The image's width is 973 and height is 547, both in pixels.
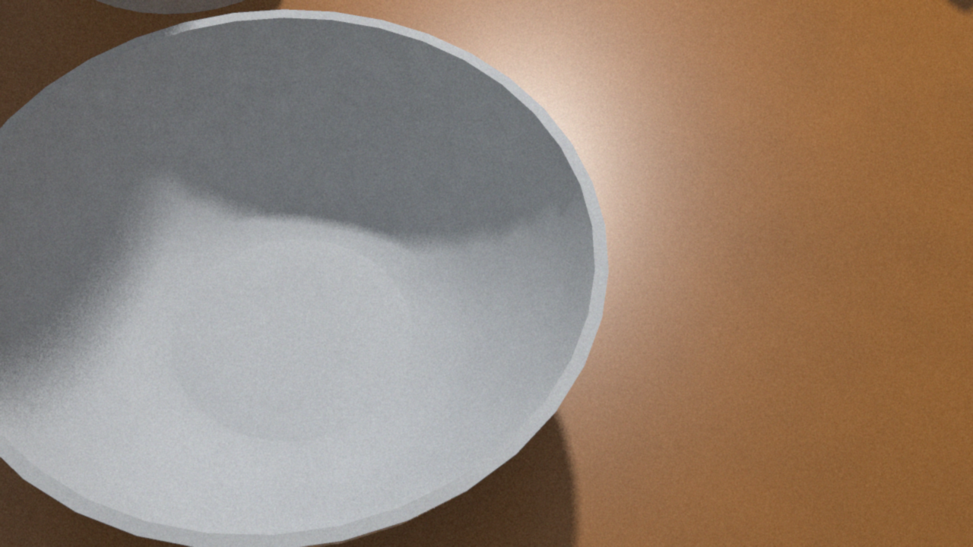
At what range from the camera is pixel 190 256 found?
0.967 ft

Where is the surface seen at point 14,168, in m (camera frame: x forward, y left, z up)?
(0.265, 0.108, 0.024)

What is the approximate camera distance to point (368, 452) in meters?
0.27

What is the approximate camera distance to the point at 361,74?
0.30 m

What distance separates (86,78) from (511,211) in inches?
4.20

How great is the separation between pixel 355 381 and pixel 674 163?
115 mm

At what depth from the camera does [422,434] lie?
0.27m

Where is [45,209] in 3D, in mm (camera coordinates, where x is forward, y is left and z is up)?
(273, 104, 15)

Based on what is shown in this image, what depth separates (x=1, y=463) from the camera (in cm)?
26.4

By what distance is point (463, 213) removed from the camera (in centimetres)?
29.5

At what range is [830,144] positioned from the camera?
0.34 metres

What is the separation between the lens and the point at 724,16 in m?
0.37

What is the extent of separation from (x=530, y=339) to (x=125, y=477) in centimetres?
9.3

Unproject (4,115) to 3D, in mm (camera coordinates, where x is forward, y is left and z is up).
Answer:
(324, 135, 44)

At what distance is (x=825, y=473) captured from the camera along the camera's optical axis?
27.5 centimetres

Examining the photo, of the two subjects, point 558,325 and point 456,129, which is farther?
point 456,129

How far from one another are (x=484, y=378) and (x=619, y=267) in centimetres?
5.8

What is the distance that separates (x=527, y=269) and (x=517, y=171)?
25mm

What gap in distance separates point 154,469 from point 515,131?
11.5 cm

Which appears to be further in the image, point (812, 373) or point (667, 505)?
point (812, 373)
